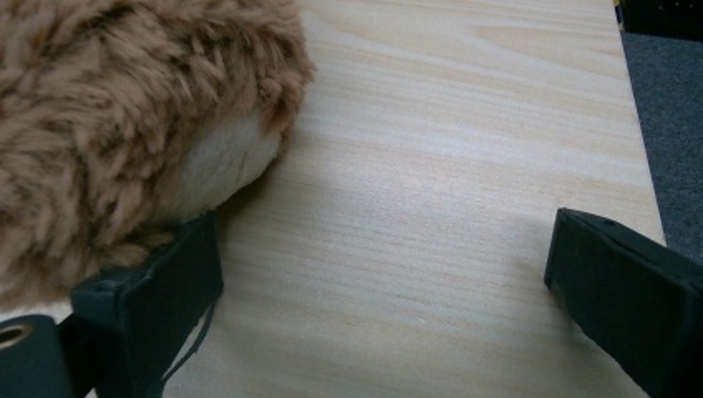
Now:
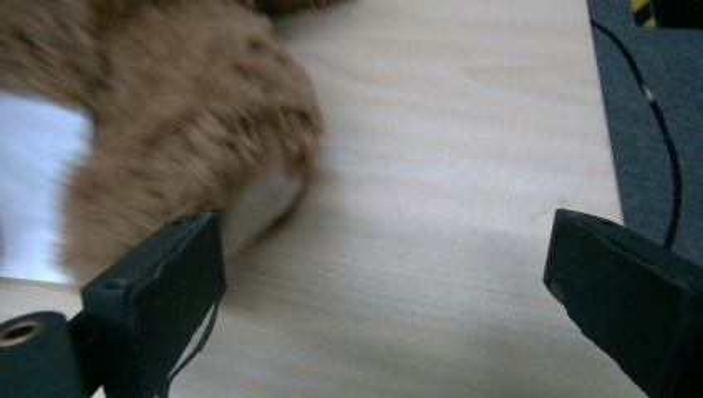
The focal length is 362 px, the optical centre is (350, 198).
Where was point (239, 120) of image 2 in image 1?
[196, 32]
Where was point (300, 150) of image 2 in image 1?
[281, 94]
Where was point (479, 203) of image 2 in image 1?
[495, 181]
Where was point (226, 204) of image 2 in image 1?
[173, 156]
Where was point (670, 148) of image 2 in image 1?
hidden
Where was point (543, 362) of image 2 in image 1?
[574, 376]
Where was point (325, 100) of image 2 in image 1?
[310, 51]
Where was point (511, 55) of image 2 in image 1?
[526, 17]
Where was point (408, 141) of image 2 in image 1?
[409, 105]
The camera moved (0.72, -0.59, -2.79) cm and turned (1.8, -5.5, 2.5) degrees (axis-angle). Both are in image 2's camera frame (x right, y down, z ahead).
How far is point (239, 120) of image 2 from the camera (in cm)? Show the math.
Same point in image 1: (196, 32)
Lens distortion: small
Without the rotation = (196, 32) rotated by (-1.8, 5.5, -2.5) degrees = (231, 57)
Shift in y = 57 - 120 = -63 px
Pixels from centre = 57 - 198 = -141 px
Depth = (focal length · move down - pixels from centre · move ahead) / shift = (362 · (-0.59) - (-141) · (-2.79)) / (-63) = (-213.58 - 393.39) / (-63) = -606.97 / (-63) = 9.6 cm
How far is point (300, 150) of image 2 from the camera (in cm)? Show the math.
Same point in image 1: (281, 94)
Lens distortion: small
Without the rotation = (281, 94) rotated by (-1.8, 5.5, -2.5) degrees = (313, 110)
Shift in y = 110 - 150 = -40 px
Pixels from centre = 110 - 198 = -88 px
Depth = (focal length · move down - pixels from centre · move ahead) / shift = (362 · (-0.59) - (-88) · (-2.79)) / (-40) = (-213.58 - 245.52) / (-40) = -459.1 / (-40) = 11.5 cm
